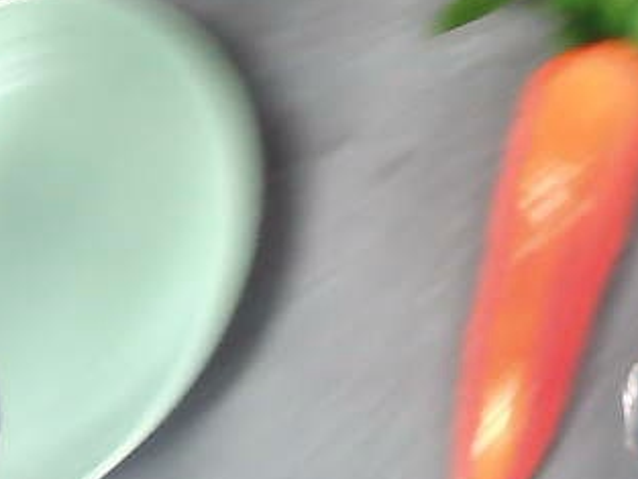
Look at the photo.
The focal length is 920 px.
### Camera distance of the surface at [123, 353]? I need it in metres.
The depth is 0.318 m.

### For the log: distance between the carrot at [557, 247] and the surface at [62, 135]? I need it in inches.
It comes to 7.8 in.

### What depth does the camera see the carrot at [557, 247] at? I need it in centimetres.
About 25.7 cm.

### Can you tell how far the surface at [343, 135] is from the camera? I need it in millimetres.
I'd say 324 mm.

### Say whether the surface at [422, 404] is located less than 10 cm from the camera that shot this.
No

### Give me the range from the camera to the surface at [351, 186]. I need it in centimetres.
31.7 cm from the camera.

